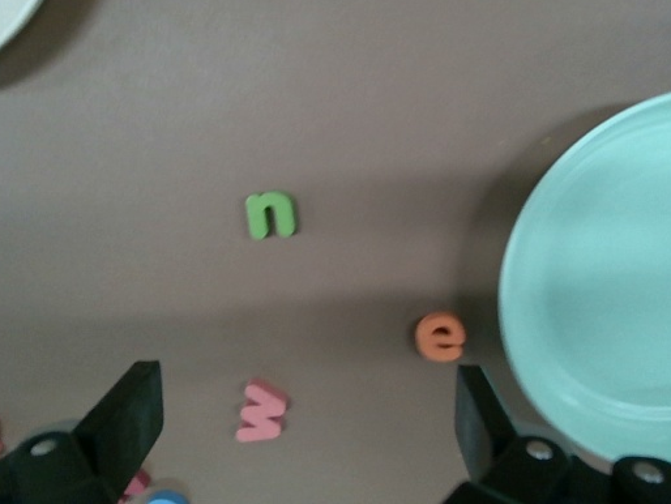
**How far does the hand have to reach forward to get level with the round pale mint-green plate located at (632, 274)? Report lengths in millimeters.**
Approx. 103 millimeters.

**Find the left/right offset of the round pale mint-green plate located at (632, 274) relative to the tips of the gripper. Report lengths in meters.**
Right: 0.164 meters.

